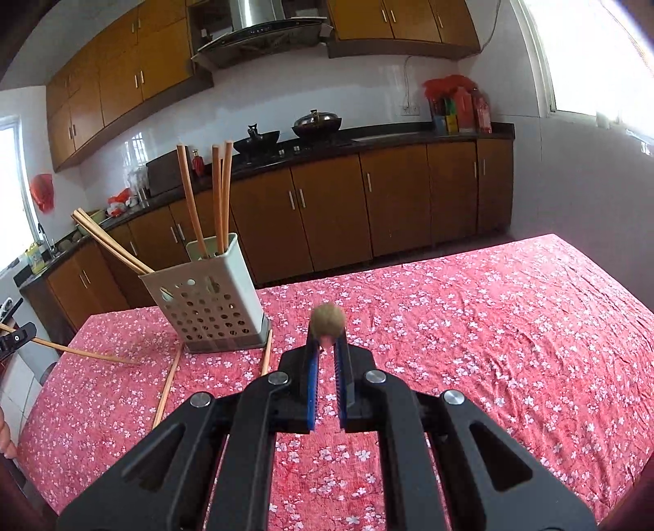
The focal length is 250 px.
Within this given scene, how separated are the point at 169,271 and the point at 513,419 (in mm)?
391

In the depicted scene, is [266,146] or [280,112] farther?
[280,112]

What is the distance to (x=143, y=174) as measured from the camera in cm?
154.7

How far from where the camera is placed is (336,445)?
187mm

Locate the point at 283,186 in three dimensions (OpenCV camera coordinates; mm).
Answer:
(-234, -429, 1305)

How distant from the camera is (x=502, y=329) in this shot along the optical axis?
0.256 meters

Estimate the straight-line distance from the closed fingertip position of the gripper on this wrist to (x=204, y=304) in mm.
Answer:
209

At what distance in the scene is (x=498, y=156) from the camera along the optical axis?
1.303 meters

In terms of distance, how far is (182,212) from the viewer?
129.0 cm

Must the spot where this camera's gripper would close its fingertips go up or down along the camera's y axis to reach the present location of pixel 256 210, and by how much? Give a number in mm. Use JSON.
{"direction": "up", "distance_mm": 346}

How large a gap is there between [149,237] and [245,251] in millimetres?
665

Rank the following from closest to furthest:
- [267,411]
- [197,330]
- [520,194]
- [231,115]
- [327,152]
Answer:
[267,411], [197,330], [327,152], [520,194], [231,115]

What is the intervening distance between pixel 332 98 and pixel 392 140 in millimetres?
699

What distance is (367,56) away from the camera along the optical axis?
141.1 cm

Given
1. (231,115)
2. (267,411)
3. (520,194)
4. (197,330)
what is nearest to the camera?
(267,411)

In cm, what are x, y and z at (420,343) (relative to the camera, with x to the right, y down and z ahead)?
(11.2, 9.3, 27.6)

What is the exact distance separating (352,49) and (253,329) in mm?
1872

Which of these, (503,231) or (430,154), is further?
(503,231)

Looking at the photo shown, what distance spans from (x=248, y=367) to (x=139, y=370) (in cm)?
20.2

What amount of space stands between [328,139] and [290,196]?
18.51 inches

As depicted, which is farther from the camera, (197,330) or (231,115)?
(231,115)

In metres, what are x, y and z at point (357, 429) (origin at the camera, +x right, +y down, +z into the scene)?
(0.010, 0.051, 0.066)

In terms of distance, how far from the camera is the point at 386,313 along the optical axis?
33.4 cm

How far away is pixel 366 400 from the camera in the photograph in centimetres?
7.2

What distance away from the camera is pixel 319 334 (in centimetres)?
10.6

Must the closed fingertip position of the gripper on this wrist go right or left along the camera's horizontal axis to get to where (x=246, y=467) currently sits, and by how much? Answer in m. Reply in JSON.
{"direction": "left", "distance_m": 0.020}

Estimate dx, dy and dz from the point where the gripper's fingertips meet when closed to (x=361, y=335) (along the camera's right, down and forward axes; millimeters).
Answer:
(44, 52, 179)
